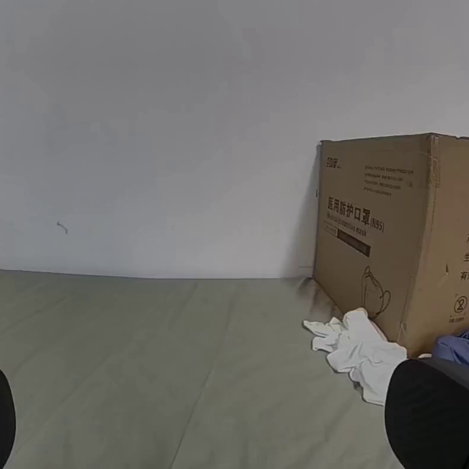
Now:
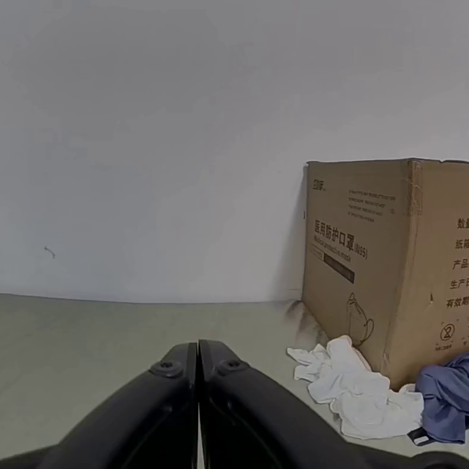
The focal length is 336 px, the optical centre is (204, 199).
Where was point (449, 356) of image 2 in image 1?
[462, 328]
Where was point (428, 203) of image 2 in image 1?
[445, 177]
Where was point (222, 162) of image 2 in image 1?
[236, 139]
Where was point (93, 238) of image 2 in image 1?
[106, 213]
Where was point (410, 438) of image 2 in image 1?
hidden
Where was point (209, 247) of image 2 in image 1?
[223, 223]
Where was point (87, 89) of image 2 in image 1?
[102, 64]
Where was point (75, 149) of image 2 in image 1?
[89, 124]
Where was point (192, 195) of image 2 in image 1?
[206, 171]
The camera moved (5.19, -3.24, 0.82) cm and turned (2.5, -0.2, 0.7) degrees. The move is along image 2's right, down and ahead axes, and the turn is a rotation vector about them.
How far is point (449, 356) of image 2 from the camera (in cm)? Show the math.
Same point in image 1: (462, 328)
Lens distortion: too large to triangulate
Estimated depth: about 55.7 cm
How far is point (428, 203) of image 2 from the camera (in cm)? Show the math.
Same point in image 1: (445, 177)
Lens distortion: too large to triangulate
Estimated depth: about 53.1 cm
